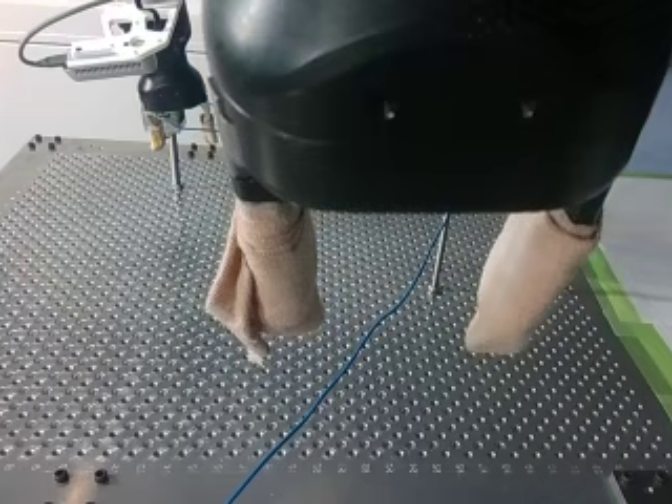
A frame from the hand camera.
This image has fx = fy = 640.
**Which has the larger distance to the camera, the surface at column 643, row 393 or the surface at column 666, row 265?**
the surface at column 666, row 265

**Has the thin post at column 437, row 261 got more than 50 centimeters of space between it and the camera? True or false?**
true

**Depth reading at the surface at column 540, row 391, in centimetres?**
approximately 61.0 centimeters

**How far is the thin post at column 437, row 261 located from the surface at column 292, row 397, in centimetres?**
approximately 24.4 centimeters

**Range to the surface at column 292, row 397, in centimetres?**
approximately 58.6 centimeters

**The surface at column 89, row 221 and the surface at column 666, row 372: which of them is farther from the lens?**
the surface at column 89, row 221

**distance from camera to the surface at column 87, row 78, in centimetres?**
approximately 64.8 centimeters

